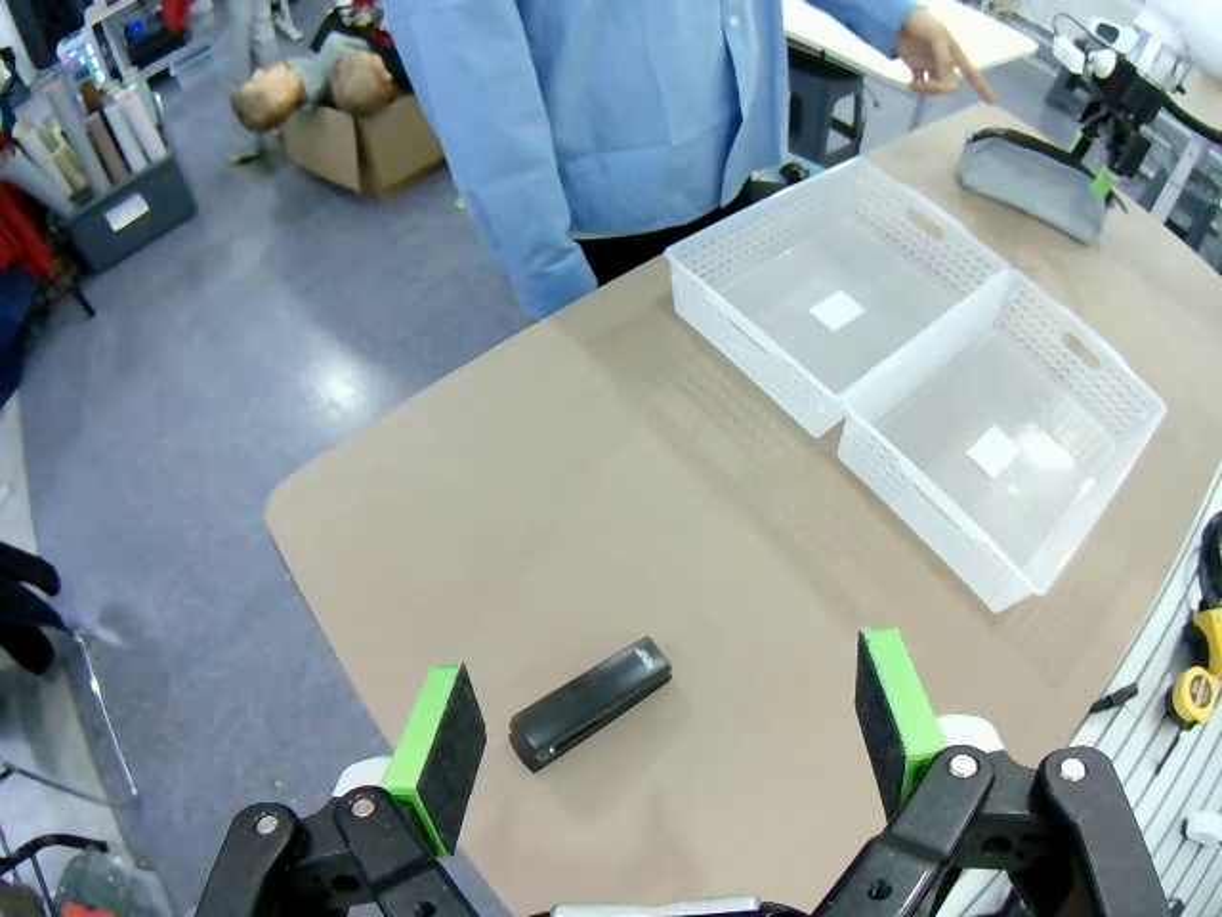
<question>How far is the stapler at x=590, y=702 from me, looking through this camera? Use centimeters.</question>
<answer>Roughly 43.4 centimeters from the viewpoint.</answer>
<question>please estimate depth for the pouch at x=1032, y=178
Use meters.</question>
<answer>Somewhere near 0.735 meters.</answer>
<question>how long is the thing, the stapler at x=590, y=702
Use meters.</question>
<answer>Around 0.118 meters, longest side.</answer>
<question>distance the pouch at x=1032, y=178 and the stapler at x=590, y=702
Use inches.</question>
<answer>About 32.6 inches, straight-line.</answer>
